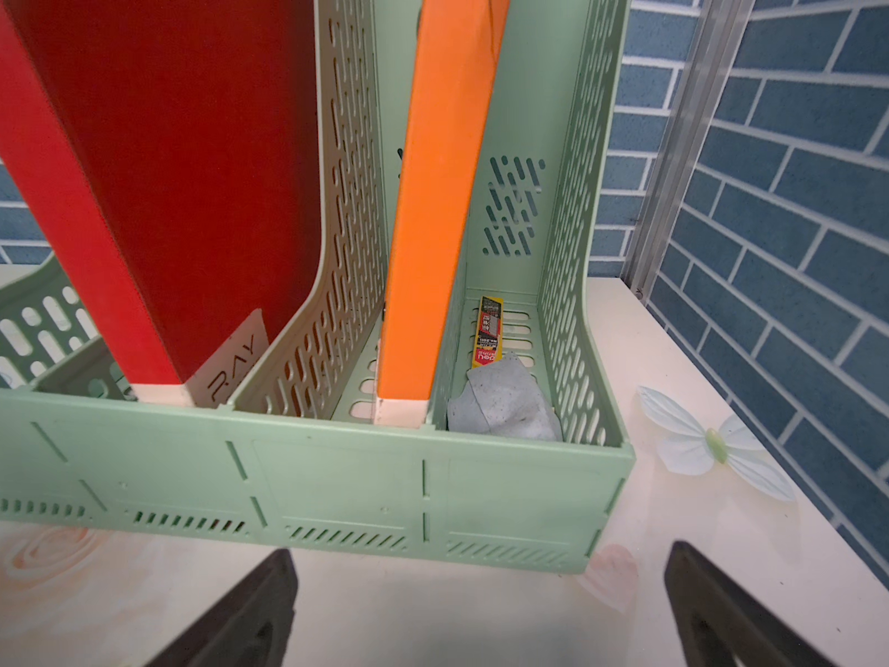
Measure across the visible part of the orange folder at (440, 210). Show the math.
Real size ≈ 2.1 cm
Endpoints: (398, 202), (467, 216)
Apparent size = √((467 − 398)² + (216 − 202)²) = 70 px
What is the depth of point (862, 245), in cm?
26.7
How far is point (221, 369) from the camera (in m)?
0.166
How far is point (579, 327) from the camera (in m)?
0.232
